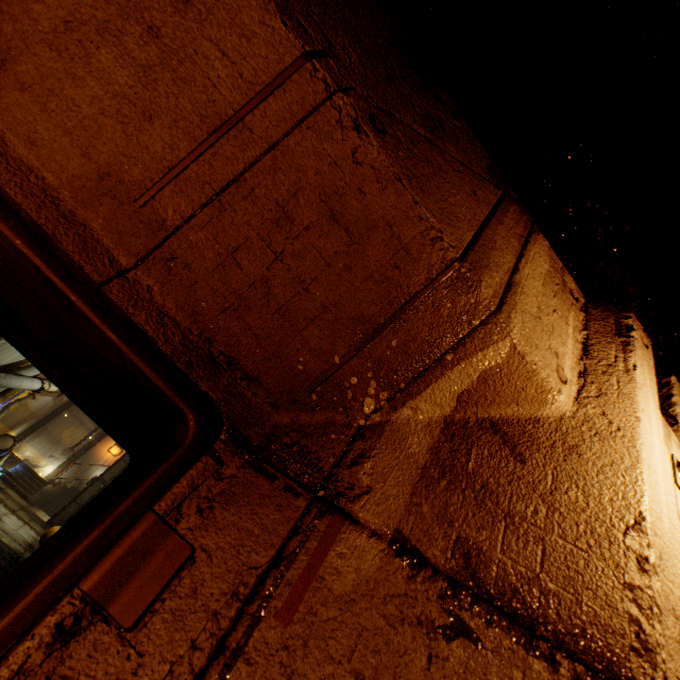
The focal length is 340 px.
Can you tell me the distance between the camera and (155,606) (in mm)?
773

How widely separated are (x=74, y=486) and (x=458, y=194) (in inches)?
1215

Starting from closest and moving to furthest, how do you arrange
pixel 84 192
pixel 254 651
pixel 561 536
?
pixel 254 651, pixel 561 536, pixel 84 192

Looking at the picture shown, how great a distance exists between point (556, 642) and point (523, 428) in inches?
22.5

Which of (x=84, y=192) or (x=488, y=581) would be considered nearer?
(x=488, y=581)

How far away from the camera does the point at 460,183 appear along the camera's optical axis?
1330 mm

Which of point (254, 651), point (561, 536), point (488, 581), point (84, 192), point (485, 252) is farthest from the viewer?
point (485, 252)

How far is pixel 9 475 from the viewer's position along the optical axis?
67.8 ft

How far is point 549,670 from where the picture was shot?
739 mm

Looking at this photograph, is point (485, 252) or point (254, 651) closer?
point (254, 651)

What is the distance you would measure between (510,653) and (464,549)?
0.21 meters

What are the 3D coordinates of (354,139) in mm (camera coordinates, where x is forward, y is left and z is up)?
(1039, -44, 612)

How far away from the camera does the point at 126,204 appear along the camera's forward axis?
101 cm

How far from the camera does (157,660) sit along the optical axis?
28.0 inches

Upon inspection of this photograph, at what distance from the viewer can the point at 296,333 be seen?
1.11m

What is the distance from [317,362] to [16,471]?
96.7 ft

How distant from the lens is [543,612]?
2.66 feet

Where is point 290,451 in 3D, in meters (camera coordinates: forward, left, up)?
(1.06, 0.15, -0.35)

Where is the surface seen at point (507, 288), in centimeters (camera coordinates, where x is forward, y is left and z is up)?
(126, -62, 19)

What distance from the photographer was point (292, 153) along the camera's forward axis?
3.38 ft

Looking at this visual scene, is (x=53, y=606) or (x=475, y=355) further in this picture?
(x=475, y=355)

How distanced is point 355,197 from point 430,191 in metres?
0.29

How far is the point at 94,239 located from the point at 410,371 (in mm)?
1059
